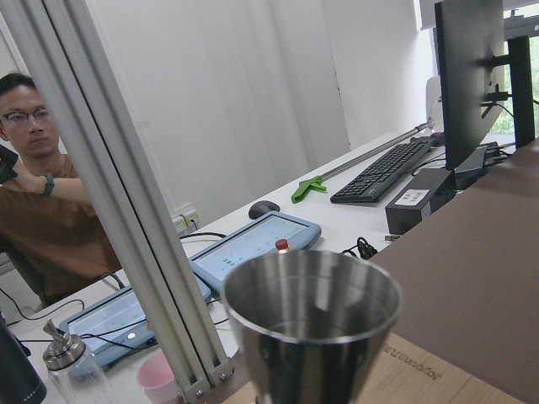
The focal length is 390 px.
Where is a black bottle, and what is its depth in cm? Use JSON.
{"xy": [21, 385], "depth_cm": 66.2}
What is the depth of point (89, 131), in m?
0.355
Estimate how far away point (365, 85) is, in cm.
229.6
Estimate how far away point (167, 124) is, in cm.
237.6
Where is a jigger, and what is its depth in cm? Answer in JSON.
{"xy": [321, 355], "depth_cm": 13.0}
